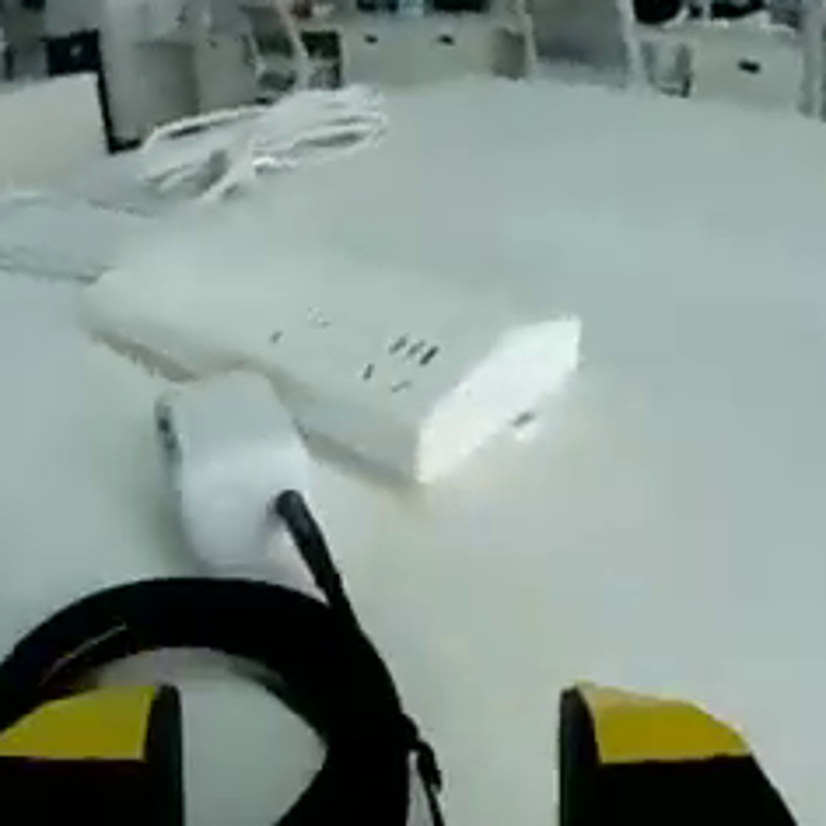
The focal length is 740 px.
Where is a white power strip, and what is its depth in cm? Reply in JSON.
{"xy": [404, 369], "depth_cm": 23.0}
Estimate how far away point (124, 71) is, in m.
3.927
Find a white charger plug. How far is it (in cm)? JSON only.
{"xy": [232, 446], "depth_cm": 18.4}
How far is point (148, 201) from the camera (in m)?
0.546
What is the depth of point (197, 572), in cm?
19.5
